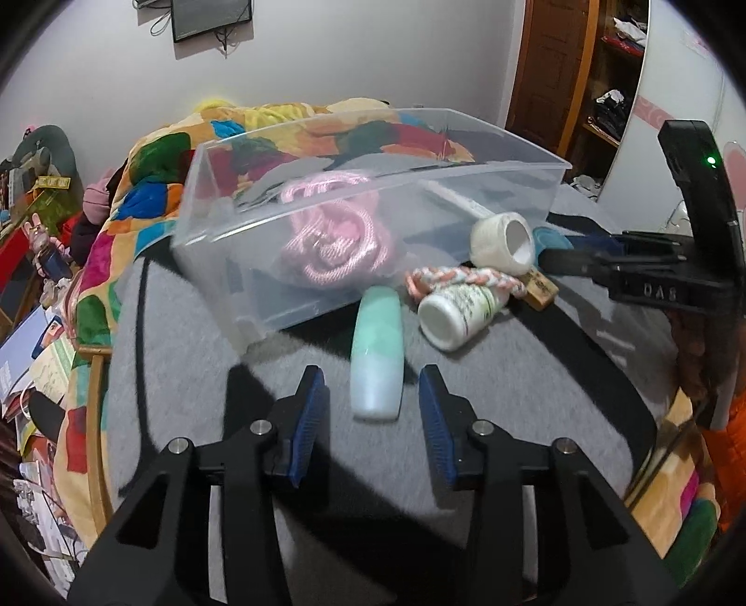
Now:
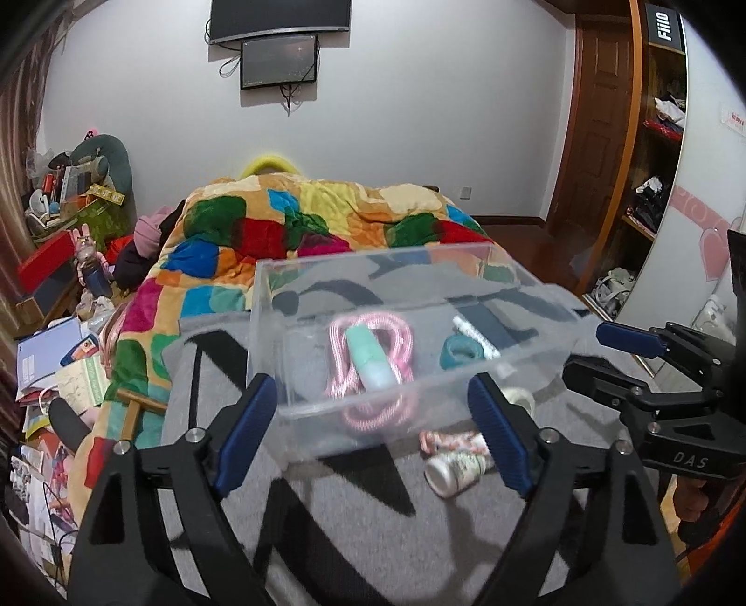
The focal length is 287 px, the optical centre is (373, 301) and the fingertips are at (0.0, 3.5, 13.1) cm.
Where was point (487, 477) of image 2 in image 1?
[498, 327]
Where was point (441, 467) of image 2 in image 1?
[441, 302]
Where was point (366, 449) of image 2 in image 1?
[338, 309]
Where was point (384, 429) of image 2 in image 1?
[357, 278]
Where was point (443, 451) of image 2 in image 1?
[438, 285]
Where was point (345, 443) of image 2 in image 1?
[312, 307]
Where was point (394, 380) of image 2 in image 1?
[359, 221]
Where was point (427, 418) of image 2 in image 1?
[407, 260]
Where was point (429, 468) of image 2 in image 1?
[424, 311]
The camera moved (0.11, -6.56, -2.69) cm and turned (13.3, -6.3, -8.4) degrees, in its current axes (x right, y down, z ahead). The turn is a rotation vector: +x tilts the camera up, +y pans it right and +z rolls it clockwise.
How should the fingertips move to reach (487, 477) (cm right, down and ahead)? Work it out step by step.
Same point in image 1: (498, 327)
Lens distortion: too large to triangulate
Depth by eye ≈ 16.5 cm
Right of the camera ≈ 8.2 cm
Down from the camera ≈ 12.6 cm
From the fingertips = (right, down, depth) - fingertips = (8.2, 12.6, 16.5) - (0.0, 3.5, 13.1) = (8.2, 9.1, 3.4) cm
If I closed now, would that point be between the fingertips? no
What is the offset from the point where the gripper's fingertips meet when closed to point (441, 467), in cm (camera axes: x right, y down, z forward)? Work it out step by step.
Same point in image 1: (441, 302)
Lens distortion: too large to triangulate
Depth by eye ≈ 15.0 cm
Right of the camera ≈ 4.1 cm
Down from the camera ≈ 10.1 cm
From the fingertips = (right, down, depth) - fingertips = (4.1, 10.1, 15.0) - (0.0, 3.5, 13.1) = (4.1, 6.6, 1.9) cm
If I closed now, would that point be between the fingertips? no
